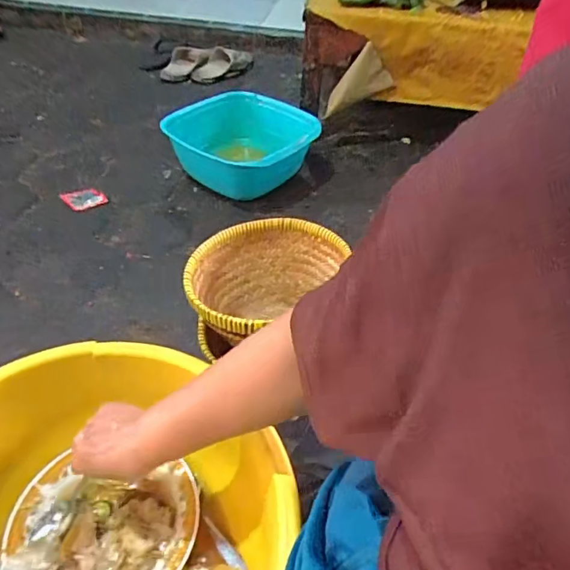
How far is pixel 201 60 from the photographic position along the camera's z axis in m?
1.616

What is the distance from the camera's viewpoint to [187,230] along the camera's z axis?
1061mm

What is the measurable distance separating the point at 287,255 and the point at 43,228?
0.630m

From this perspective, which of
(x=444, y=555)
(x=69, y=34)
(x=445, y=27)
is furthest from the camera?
(x=69, y=34)

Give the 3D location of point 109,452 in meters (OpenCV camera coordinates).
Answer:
(-0.173, 0.164, 0.457)

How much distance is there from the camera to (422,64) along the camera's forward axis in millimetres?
1146

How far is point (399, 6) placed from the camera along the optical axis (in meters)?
1.175

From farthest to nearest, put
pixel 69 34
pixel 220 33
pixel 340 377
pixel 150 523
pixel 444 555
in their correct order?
pixel 220 33
pixel 69 34
pixel 150 523
pixel 340 377
pixel 444 555

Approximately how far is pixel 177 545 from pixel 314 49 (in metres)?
1.168

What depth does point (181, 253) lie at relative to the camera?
1.003m

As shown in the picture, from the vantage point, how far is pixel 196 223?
108.7 centimetres

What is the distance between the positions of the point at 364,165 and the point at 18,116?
1031mm

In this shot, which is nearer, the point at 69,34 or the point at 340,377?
the point at 340,377

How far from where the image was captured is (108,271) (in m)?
0.942

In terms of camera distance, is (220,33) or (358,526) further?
(220,33)

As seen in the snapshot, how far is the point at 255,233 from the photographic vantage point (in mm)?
667

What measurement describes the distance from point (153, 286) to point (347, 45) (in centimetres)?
94.9

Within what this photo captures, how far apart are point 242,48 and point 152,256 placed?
3.582ft

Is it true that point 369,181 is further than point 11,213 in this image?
Yes

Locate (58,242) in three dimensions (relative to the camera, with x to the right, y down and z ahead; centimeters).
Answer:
(-48.0, -9.0, 98.8)

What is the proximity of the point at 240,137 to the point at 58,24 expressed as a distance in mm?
989

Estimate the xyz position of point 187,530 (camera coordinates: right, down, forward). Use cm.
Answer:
(-11.9, 29.9, 56.7)

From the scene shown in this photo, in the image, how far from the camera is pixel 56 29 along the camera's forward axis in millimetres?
1693
